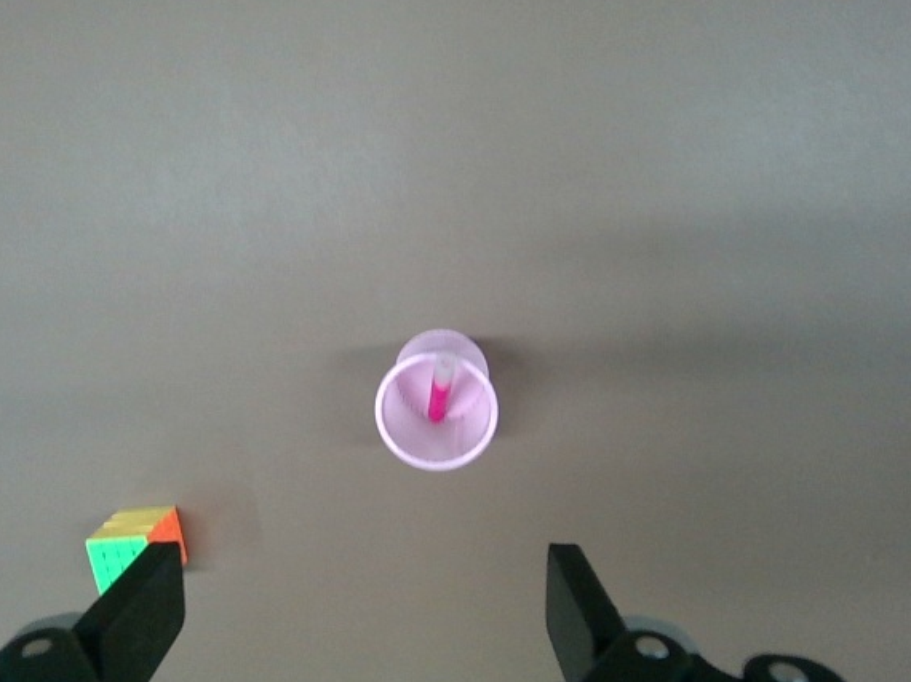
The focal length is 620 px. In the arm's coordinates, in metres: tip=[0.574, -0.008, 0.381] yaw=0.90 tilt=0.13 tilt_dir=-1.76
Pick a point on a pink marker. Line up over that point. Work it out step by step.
Pink marker: at (438, 392)
Spot straight below the gripper: (437, 373)
Offset right in the image ~ -0.001 m
Offset up in the image ~ -0.020 m
Image right, in the arm's axes = (cos(yaw), sin(yaw)) = (cos(0.90), sin(0.90)) = (0.622, 0.783)
Image up, in the arm's axes = (-sin(yaw), cos(yaw)) = (-0.783, 0.622)
Move = offset right * image right + offset up * image up = -0.001 * (0.622, 0.783) + (-0.020) * (-0.783, 0.622) = (0.015, -0.013) m
Goal = tip + move = (0.574, -0.008) + (0.015, -0.013) = (0.589, -0.021) m
Length of the move = sqrt(0.015**2 + (-0.013)**2) = 0.01985 m
Lined up before the move (within 0.02 m)? 0.01985 < 0.02, so yes
